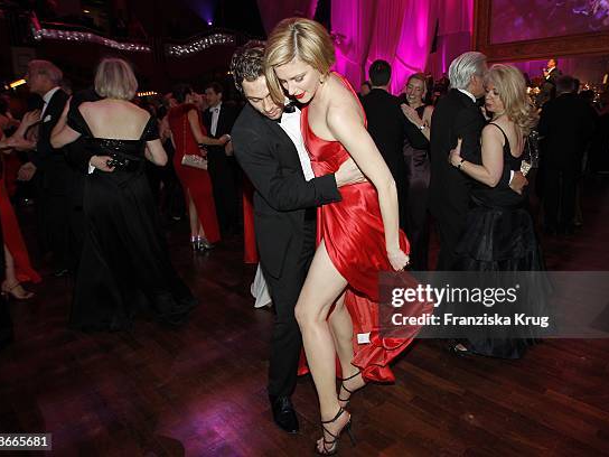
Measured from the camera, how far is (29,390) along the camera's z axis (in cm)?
235

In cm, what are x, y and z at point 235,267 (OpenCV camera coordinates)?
(-64, 36, 416)

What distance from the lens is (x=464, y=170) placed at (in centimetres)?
242

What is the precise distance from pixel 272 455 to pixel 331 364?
1.55 ft

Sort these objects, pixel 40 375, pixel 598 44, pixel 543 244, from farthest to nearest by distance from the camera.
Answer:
pixel 598 44, pixel 543 244, pixel 40 375

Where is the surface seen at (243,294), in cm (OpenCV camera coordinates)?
(-48, 52, 353)

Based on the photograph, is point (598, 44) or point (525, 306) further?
point (598, 44)

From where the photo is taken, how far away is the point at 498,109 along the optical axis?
2296mm

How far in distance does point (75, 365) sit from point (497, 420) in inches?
89.8

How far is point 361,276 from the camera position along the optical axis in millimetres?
1736

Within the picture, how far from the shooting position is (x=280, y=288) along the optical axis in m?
1.85

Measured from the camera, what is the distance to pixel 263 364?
253cm

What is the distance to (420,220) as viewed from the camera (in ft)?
12.0

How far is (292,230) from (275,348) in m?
0.54

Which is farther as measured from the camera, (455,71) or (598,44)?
(598,44)

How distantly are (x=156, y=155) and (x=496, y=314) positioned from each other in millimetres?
2336

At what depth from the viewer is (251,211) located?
3808mm

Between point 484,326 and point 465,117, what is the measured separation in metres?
1.24

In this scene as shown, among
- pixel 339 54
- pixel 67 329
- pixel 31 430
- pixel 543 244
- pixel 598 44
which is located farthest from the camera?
pixel 339 54

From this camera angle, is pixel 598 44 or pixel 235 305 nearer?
pixel 235 305

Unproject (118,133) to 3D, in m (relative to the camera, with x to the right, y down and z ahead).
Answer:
(-1.11, -0.57, 2.67)

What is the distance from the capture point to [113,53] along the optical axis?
42.4 ft

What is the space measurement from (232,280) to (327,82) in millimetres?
2594
